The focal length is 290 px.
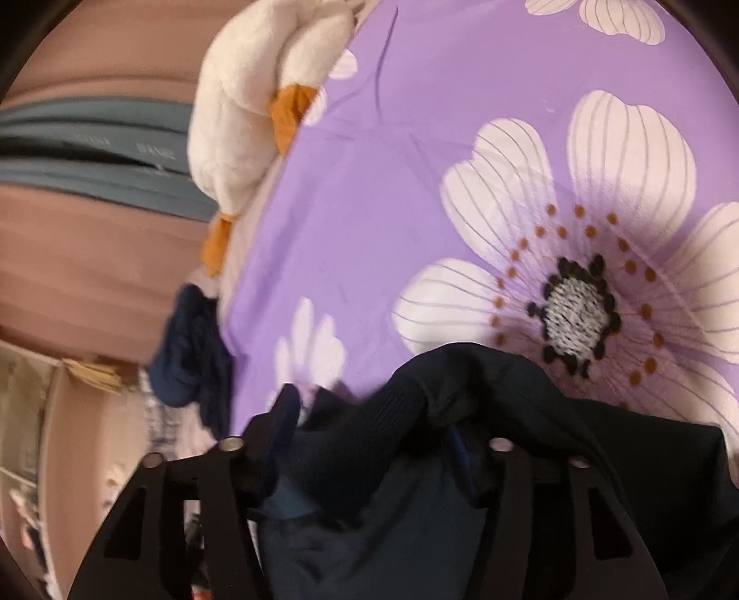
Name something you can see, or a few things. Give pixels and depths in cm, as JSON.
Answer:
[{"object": "white plush", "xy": [259, 102], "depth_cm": 33.0}]

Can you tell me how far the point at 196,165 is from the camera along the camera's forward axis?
0.455 meters

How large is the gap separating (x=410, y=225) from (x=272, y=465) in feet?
0.619

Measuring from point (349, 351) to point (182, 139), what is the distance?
1075 millimetres

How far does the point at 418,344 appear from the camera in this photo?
0.187m

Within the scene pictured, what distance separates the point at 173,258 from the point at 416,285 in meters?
1.304

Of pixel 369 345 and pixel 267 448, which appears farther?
pixel 369 345

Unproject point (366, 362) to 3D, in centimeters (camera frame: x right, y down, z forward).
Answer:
(-0.1, 3.7, 23.0)

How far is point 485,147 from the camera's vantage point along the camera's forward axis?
154 mm

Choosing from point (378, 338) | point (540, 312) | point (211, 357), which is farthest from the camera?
point (211, 357)

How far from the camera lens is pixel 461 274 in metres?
0.165

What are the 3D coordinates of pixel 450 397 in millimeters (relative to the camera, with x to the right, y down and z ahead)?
(33, 33, 107)

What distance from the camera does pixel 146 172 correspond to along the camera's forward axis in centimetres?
73.9

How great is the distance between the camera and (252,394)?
493mm

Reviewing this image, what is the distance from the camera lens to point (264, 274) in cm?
44.5

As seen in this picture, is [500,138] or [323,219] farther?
[323,219]

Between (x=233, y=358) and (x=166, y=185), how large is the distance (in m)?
0.842

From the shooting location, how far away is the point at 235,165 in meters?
0.436
